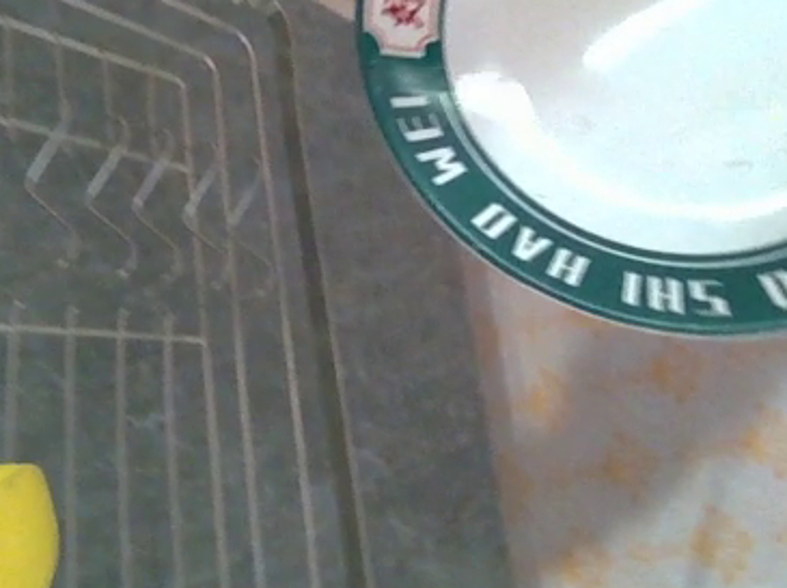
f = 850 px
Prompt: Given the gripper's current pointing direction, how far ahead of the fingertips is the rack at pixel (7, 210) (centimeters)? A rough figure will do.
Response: Approx. 32 centimeters.

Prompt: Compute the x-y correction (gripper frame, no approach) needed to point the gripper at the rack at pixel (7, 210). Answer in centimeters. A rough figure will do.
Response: Go 23 centimeters to the left and 13 centimeters down.

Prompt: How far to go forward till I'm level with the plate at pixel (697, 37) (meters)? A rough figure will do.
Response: I'd say 0.17 meters.

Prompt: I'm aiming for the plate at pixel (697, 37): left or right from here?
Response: Right, as far as I can tell.

